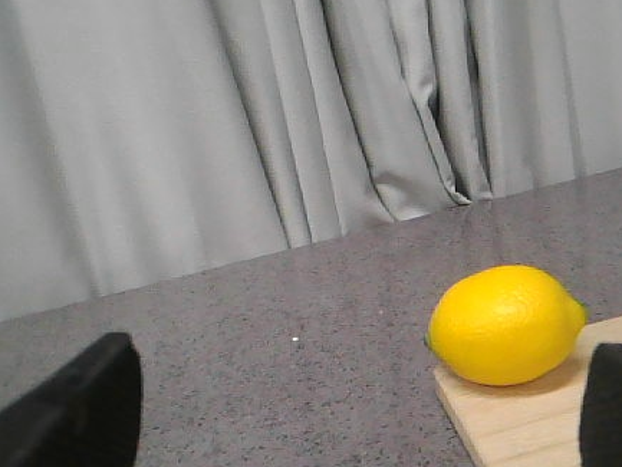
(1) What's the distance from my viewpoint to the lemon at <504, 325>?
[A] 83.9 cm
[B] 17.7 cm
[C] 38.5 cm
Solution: [C] 38.5 cm
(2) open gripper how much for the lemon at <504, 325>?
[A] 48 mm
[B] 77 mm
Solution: [B] 77 mm
